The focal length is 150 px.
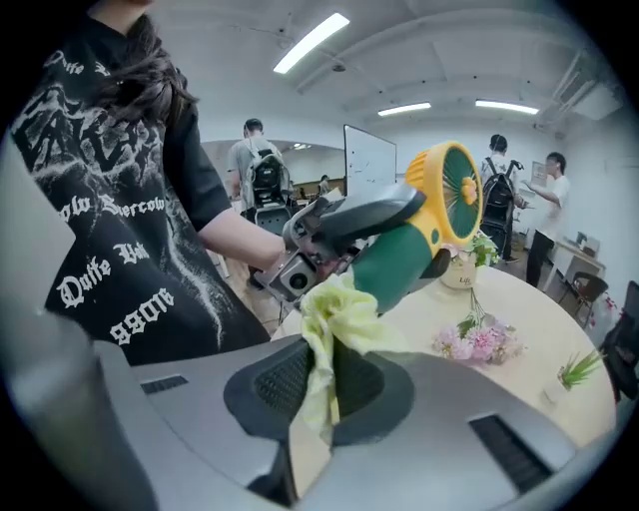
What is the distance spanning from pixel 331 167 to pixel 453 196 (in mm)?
4960

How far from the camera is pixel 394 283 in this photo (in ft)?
0.297

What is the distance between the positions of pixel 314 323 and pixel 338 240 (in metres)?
0.069

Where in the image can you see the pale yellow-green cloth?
[337, 317]

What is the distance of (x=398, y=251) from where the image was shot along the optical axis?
0.285ft

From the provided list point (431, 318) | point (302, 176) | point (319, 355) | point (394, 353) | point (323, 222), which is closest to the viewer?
point (394, 353)

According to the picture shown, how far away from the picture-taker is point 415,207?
7.5 centimetres

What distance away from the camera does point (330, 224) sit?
0.389 feet

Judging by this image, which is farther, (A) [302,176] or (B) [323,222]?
(A) [302,176]

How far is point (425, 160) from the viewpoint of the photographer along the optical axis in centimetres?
8.1

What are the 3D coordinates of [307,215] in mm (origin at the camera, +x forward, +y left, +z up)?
(164, 17, 49)

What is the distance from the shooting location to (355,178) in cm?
178.3

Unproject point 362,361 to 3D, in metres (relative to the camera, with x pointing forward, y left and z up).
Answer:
(0.068, -0.021, -0.054)

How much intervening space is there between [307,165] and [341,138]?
4.452 ft

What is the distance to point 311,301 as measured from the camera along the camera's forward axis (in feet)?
0.354

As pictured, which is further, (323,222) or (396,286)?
(323,222)

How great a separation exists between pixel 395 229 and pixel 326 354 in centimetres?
9.4

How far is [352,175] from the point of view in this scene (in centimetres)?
173.7
